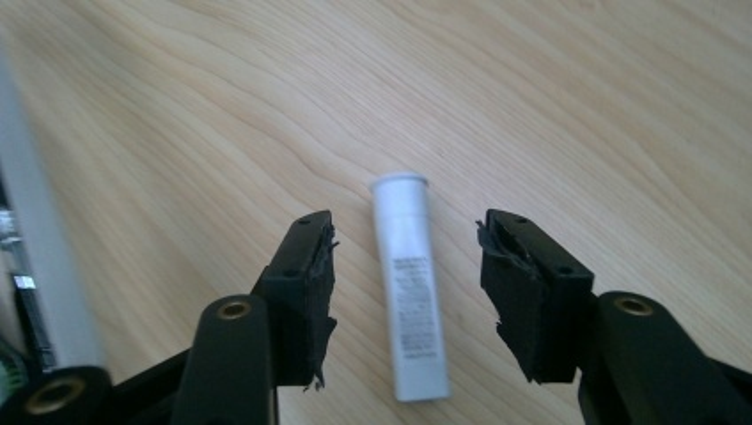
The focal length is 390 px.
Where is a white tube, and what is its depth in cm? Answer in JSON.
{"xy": [408, 284], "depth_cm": 15.0}
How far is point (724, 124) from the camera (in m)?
0.206
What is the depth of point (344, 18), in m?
0.221
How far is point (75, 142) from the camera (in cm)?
18.9
